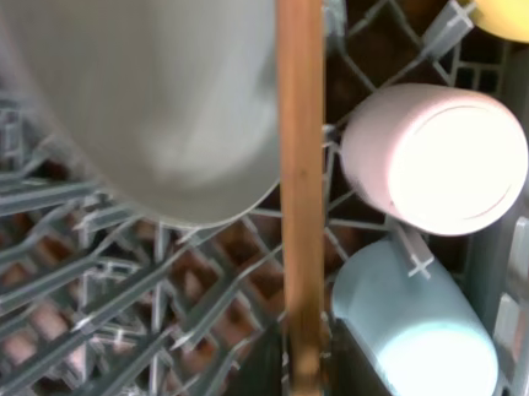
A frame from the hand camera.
Operator: If arms enter from the left and right edges of the photo and the nearer arm always does the grasp, should the right arm take the cup?
Robot: yes
Operator: Suppose a check flags an error unless the cup sits left of the gripper from the camera's view. Would the check pass?
Robot: no
